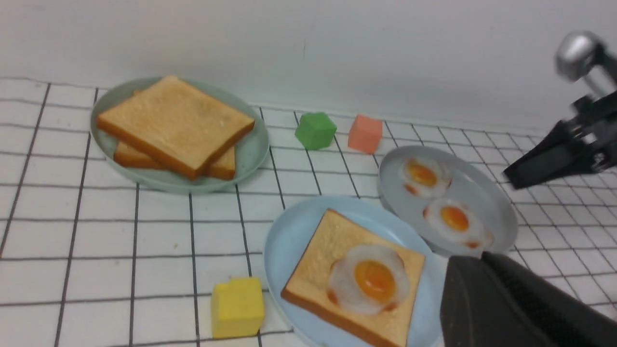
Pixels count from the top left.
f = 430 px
Query: Splitting the picture with one vertical line so the yellow block located at x=236, y=304 and the toast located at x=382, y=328 land on different sides, which side gets the yellow block located at x=236, y=304: left or right?
Result: left
Query: Suppose a bug flipped the camera feed horizontally. Would the toast then show up to the right or left of the yellow block located at x=236, y=304?
Result: left
